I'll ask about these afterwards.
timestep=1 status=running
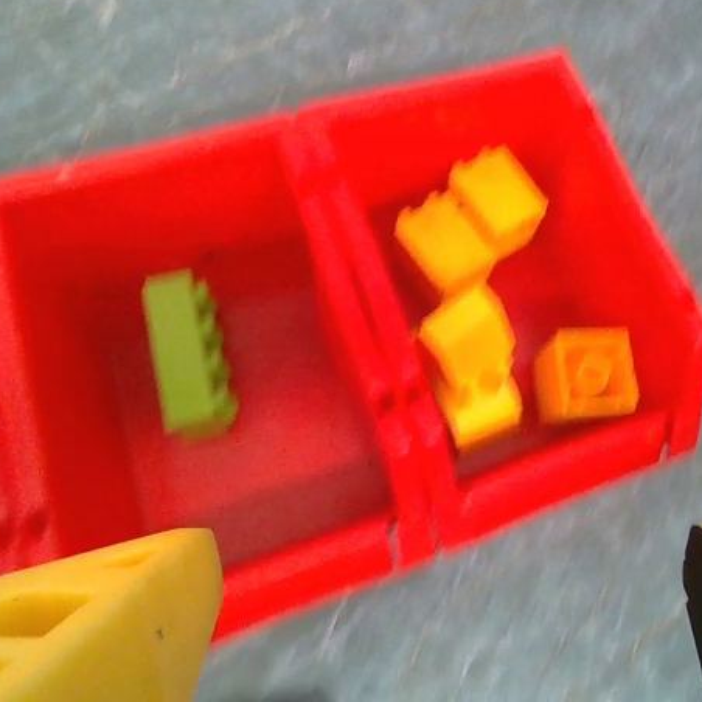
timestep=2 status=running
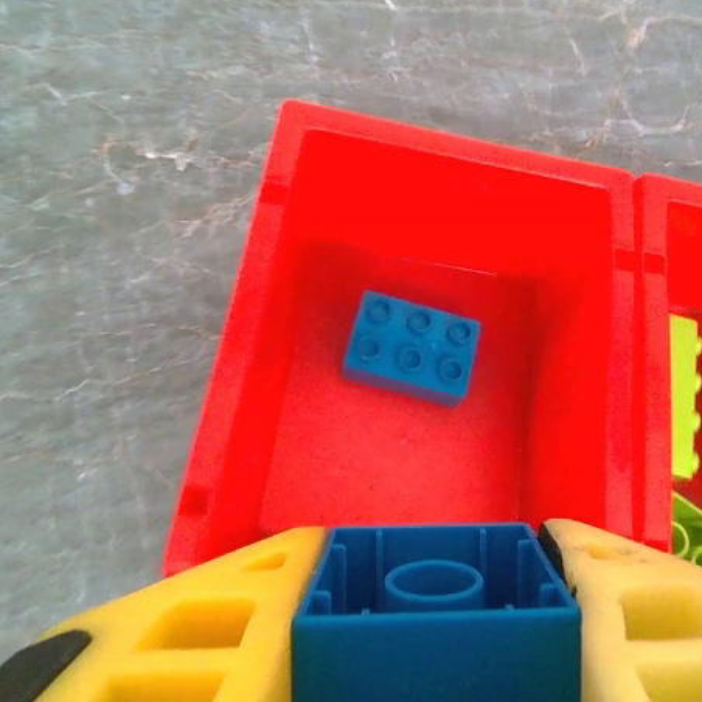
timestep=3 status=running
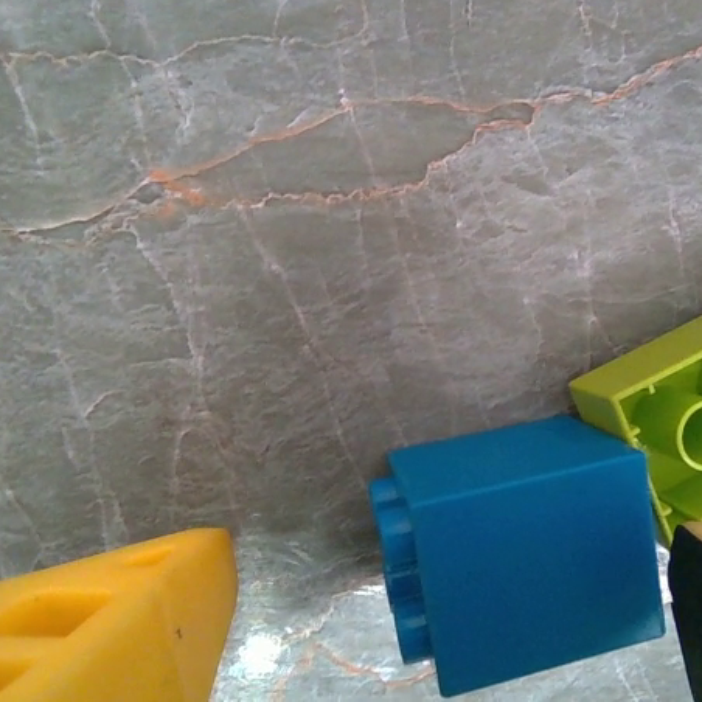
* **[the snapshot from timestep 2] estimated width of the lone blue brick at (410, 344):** 3.3 cm
